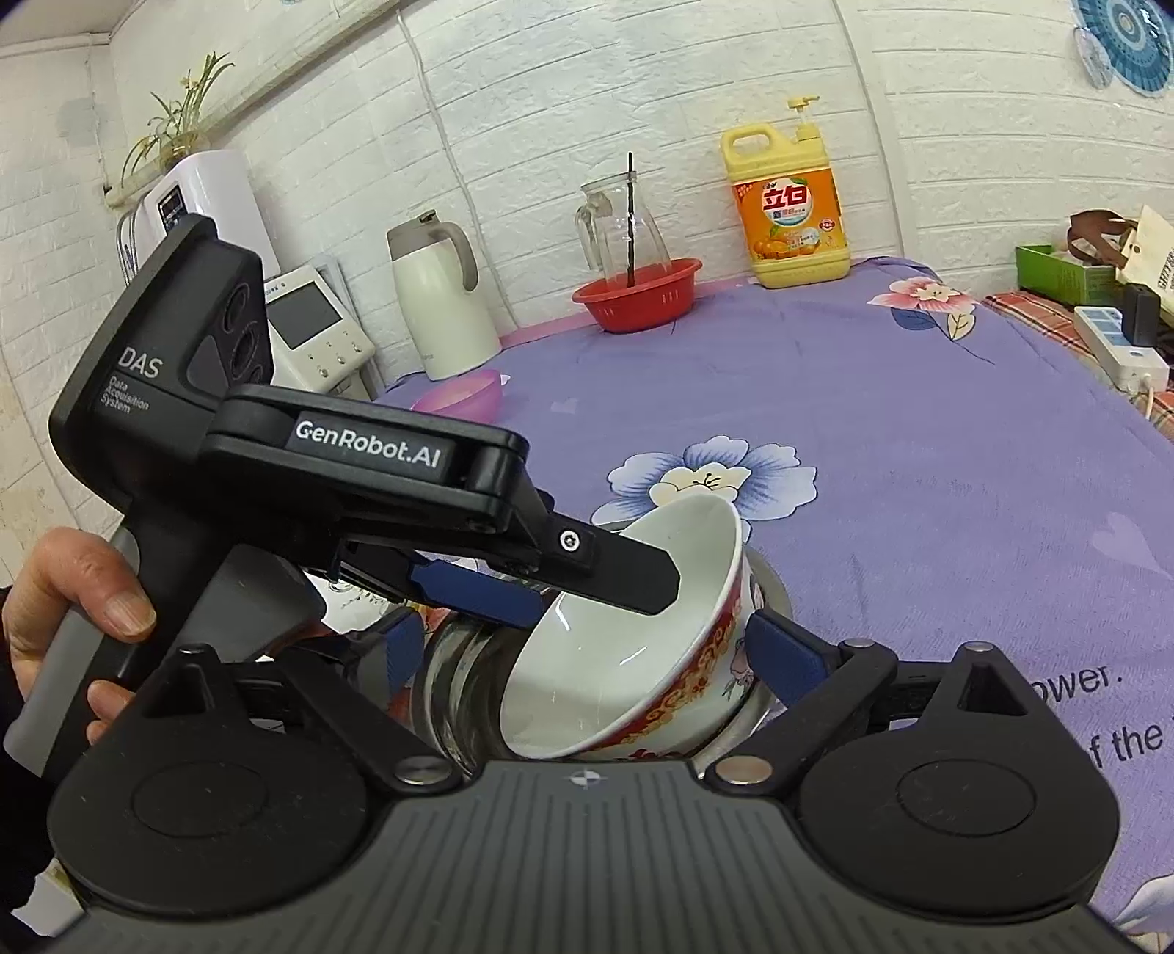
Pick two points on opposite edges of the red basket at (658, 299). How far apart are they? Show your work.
Real size ≈ 14.2 cm
Edge pixels: (590, 313), (694, 285)
Size in pixels = √((694 − 590)² + (313 − 285)²) = 108 px
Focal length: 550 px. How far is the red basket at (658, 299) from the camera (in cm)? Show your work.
Distance from the camera = focal length × real size ÷ size in pixels = 550 × 14.2 ÷ 108 = 72.3 cm
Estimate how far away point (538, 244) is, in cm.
82.6
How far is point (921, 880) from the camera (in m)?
0.03
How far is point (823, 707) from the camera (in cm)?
6.7
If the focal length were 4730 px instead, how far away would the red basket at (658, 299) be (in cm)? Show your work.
Distance from the camera = focal length × real size ÷ size in pixels = 4730 × 14.2 ÷ 108 = 621.9 cm
